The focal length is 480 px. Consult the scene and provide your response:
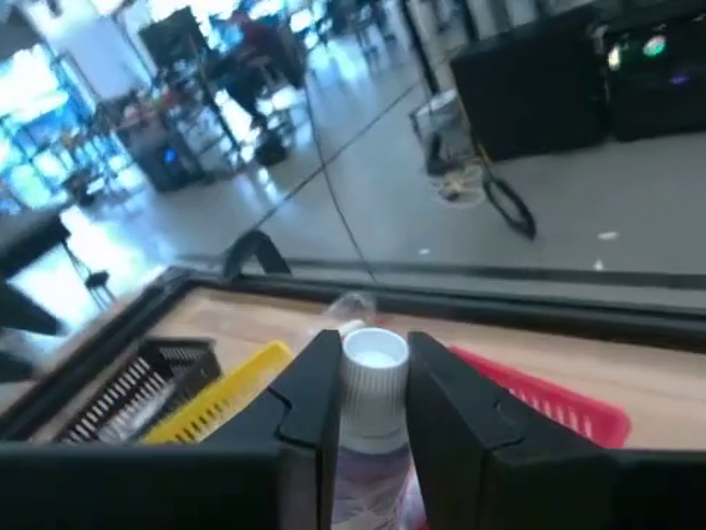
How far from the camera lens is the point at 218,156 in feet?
14.213

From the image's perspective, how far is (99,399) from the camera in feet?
1.433

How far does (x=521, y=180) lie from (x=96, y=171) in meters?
3.763

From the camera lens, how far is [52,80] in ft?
13.297

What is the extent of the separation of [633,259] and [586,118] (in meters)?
0.848

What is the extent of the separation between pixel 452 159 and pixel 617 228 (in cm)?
112.7

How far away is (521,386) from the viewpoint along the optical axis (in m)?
0.264

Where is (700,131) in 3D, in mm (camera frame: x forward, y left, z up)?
(1994, -1419, 544)

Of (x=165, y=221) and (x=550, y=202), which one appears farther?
(x=165, y=221)

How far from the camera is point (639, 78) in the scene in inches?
79.61

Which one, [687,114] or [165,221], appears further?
[165,221]

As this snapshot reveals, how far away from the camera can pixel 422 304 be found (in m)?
0.416

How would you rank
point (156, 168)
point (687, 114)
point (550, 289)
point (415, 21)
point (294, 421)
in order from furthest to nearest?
point (156, 168), point (415, 21), point (687, 114), point (550, 289), point (294, 421)

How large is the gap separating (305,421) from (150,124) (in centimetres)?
470.5

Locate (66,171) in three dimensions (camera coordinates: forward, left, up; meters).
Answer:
(4.191, 2.585, 0.844)

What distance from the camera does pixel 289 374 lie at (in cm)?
8.0

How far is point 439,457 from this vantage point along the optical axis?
0.260 feet

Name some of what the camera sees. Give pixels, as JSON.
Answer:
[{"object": "small clear bottle", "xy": [374, 398]}]
